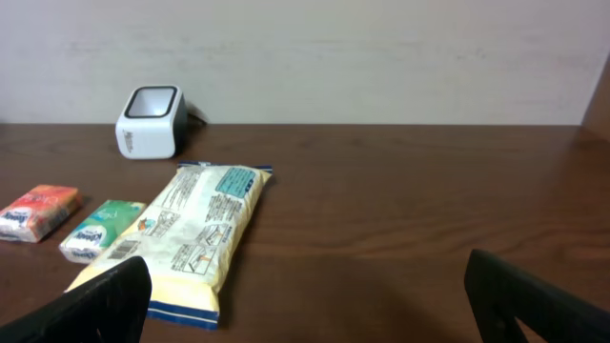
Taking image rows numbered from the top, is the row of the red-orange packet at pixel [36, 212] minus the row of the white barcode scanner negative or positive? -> Positive
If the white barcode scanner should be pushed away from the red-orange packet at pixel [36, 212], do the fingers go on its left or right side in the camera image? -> Left
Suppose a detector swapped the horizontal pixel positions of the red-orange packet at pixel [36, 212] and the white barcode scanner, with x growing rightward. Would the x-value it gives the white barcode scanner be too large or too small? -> Too small
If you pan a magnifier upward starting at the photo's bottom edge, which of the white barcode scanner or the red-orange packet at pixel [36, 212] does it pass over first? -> The red-orange packet
